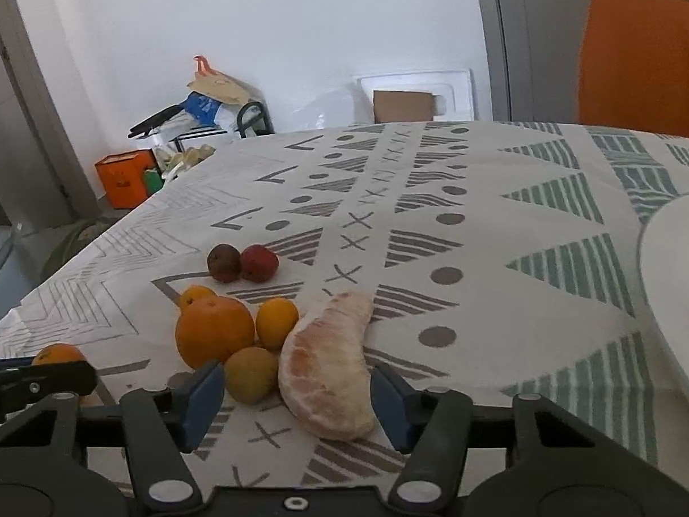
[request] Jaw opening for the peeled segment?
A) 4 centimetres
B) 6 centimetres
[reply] A)
